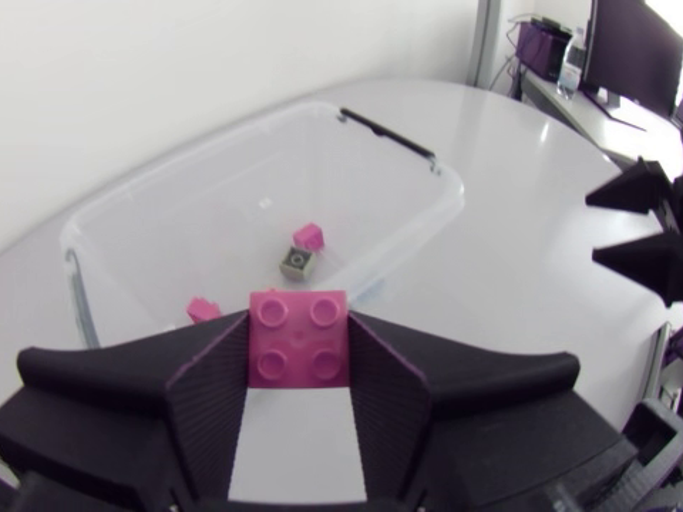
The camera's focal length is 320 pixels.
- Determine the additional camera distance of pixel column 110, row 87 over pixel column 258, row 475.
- Around 14.8 cm
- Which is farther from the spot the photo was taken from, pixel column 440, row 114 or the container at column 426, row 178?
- Pixel column 440, row 114
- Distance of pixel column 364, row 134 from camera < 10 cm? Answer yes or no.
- No
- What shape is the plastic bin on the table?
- Rectangular with rounded corners
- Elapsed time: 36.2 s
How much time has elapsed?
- 36.2 s
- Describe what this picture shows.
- A black gripper holds a pink toy brick above a white table, with a clear plastic bin holding a few more bricks behind it.
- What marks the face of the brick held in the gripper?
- Four round studs
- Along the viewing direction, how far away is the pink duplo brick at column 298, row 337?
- Around 10.1 cm
